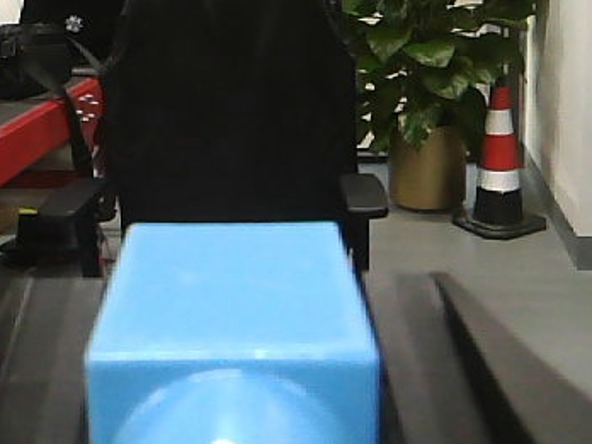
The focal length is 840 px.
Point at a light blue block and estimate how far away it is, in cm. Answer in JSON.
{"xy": [233, 324], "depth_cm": 8.6}
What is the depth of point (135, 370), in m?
0.08
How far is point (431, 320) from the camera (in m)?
0.09
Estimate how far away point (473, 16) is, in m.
2.80
